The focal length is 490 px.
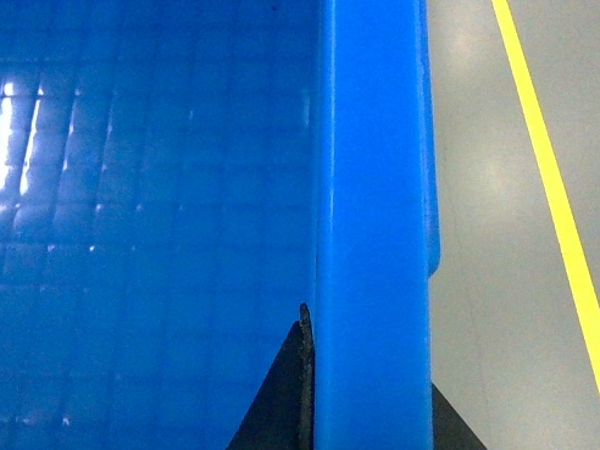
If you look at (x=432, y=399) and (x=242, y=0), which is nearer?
(x=432, y=399)

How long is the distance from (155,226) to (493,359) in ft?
3.461

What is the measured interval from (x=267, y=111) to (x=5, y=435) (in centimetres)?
19.5

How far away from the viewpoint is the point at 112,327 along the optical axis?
22.1cm

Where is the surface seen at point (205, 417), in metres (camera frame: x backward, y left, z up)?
(-0.217, 0.042, -0.086)

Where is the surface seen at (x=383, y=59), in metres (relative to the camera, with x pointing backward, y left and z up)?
(-0.077, -0.013, 0.026)

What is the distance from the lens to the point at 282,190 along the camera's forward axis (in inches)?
9.82

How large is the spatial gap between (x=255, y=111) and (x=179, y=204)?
0.201 feet

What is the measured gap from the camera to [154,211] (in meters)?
0.236

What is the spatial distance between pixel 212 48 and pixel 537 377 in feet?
3.673

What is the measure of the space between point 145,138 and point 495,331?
107.7 cm

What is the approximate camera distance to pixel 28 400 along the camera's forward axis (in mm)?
217

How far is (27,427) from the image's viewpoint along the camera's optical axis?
214mm

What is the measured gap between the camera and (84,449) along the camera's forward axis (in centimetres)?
20.6

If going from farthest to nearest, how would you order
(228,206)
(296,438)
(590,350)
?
(590,350)
(228,206)
(296,438)

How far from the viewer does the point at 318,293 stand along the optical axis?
0.070 m

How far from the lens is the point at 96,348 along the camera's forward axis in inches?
8.67

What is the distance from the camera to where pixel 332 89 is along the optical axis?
7.5 cm

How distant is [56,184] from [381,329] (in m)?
0.224

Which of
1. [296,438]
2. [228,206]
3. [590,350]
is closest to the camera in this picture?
[296,438]

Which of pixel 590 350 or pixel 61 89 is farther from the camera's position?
pixel 590 350

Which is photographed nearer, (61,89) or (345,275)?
(345,275)

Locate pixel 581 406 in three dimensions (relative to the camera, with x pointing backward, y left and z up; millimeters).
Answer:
(-1119, -635, -411)
